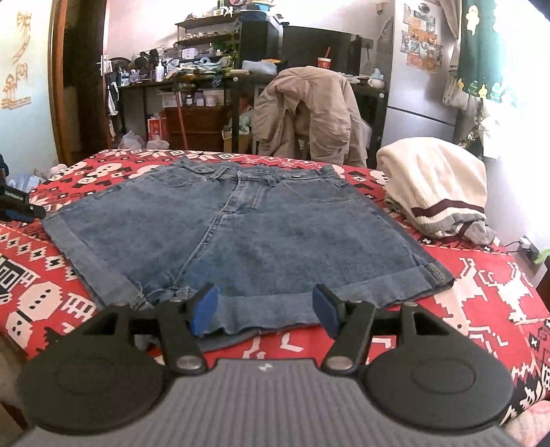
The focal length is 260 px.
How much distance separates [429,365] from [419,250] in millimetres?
272

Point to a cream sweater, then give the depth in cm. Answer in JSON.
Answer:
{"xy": [437, 185], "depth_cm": 32.8}

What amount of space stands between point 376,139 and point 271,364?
5.281ft

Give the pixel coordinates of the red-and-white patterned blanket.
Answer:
[481,292]

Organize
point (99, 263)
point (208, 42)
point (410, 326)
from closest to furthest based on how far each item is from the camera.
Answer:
1. point (410, 326)
2. point (99, 263)
3. point (208, 42)

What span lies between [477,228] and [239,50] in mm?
1696

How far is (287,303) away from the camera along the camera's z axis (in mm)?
200

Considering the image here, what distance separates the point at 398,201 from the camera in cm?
35.4

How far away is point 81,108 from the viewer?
2.05 m

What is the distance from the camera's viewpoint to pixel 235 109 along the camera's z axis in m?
1.53

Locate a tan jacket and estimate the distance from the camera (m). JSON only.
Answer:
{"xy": [309, 110], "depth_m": 1.001}

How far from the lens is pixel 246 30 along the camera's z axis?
4.330 feet

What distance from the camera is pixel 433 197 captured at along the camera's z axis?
0.32m

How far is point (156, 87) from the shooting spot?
1772mm

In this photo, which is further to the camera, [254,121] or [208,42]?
[208,42]

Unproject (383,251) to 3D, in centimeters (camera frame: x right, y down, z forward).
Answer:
(13.2, 2.8, 26.3)

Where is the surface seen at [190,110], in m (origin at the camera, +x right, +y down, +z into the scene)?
(-0.545, -0.853, 1.683)

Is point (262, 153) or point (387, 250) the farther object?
point (262, 153)

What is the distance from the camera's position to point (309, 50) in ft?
5.12

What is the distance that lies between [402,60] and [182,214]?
1528 millimetres
